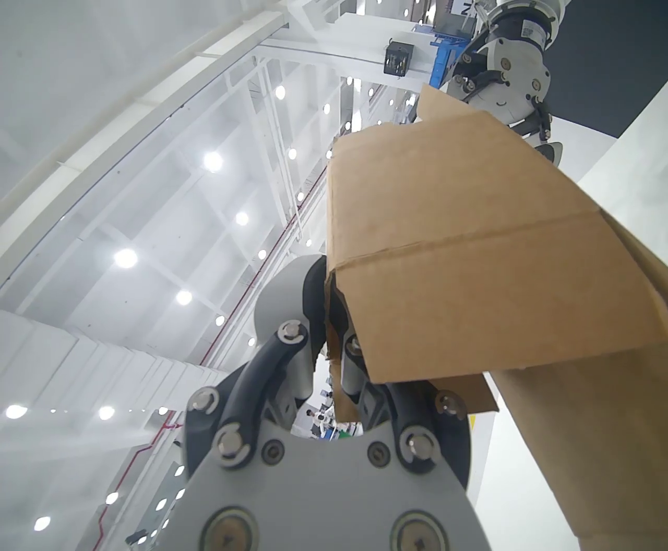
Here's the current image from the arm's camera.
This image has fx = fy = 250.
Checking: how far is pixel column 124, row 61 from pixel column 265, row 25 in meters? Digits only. 2.44
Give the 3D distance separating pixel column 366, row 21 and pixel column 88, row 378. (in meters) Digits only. 8.80
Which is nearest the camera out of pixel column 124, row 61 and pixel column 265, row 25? pixel column 124, row 61
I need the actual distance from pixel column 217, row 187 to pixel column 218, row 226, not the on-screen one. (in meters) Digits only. 0.88
